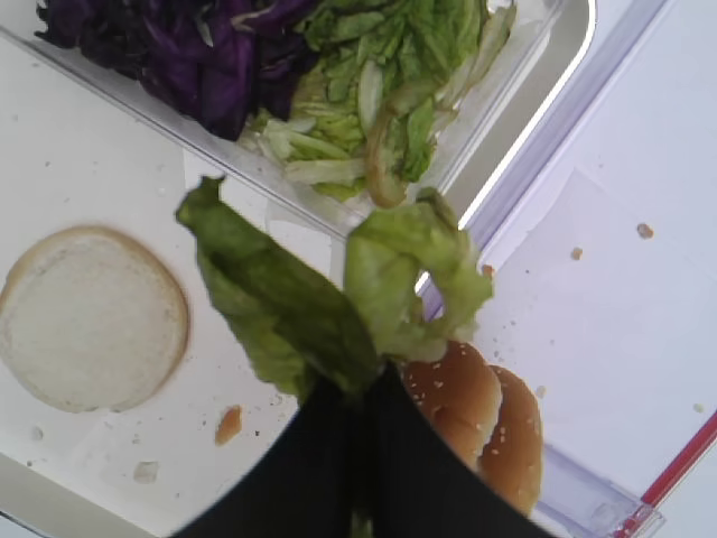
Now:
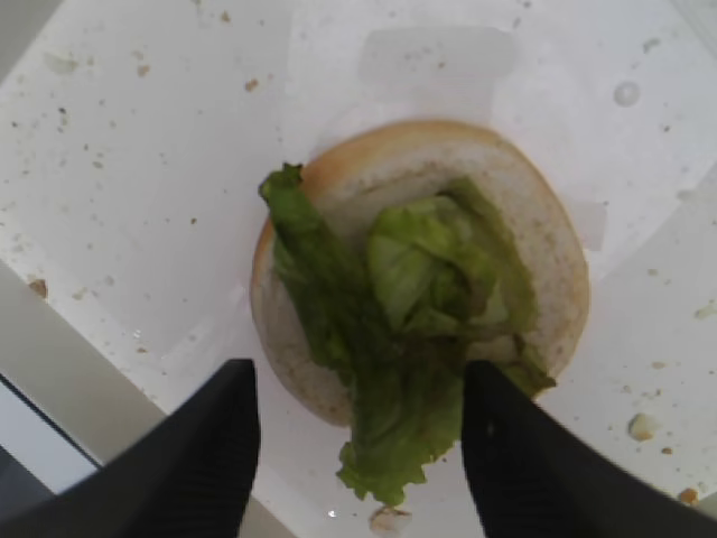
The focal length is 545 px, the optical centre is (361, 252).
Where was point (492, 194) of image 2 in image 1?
[102, 258]
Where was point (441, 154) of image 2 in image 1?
[69, 245]
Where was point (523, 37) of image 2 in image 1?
[99, 178]
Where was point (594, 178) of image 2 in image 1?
[165, 235]
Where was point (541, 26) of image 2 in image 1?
[106, 171]
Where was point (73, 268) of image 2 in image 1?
out of view
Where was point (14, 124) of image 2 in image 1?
out of view
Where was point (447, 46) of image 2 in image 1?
[64, 191]
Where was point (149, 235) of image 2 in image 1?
out of view
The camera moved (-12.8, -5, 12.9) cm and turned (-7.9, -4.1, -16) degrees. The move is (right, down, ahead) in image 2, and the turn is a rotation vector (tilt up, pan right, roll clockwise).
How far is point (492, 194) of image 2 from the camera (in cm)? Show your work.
Same point in image 1: (102, 258)
Lens distortion: small
Without the rotation = (102, 258) rotated by (7.9, 4.1, 16) degrees = (163, 119)
Shift in x = 163 − 492 = -329 px
Pixels from centre = 163 − 361 = -198 px
Depth = (focal length × move right − pixels from centre × move ahead) / shift = (545 × (-12.8) − (-198) × 12.9) / (-329) = (-6976 − (-2554.2)) / (-329) = -4421.8 / (-329) = 13.4 cm
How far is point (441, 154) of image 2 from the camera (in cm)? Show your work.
Same point in image 1: (69, 245)
Lens distortion: small
Without the rotation = (69, 245) rotated by (7.9, 4.1, 16) degrees = (135, 97)
Shift in x = 135 − 441 = -306 px
Pixels from centre = 135 − 361 = -226 px
Depth = (focal length × move right − pixels from centre × move ahead) / shift = (545 × (-12.8) − (-226) × 12.9) / (-306) = (-6976 − (-2915.4)) / (-306) = -4060.6 / (-306) = 13.3 cm
